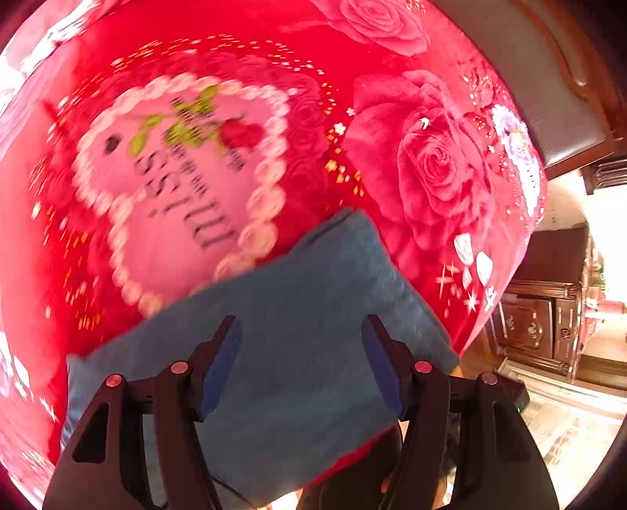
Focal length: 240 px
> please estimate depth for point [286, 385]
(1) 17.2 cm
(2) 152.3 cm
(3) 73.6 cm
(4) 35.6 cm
1
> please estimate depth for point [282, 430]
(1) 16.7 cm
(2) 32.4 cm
1
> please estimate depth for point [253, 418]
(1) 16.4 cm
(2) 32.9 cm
1
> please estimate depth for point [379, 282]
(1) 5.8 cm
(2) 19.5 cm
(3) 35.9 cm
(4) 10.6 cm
2
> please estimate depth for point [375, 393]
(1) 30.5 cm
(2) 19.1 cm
2
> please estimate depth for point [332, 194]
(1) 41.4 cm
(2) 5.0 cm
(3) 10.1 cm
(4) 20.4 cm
4
